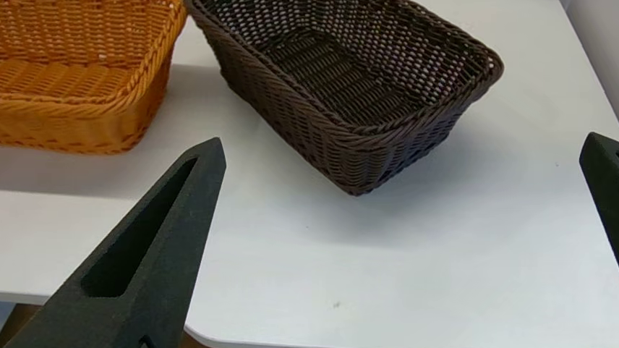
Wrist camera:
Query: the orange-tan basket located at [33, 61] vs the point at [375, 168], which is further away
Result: the orange-tan basket located at [33, 61]
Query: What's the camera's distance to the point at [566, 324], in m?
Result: 0.334 m
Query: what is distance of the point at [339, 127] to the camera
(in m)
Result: 0.353 m
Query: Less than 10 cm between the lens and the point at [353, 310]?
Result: nope
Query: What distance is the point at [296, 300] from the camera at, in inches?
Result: 14.2 in
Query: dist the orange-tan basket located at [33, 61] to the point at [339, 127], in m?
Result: 0.425 m
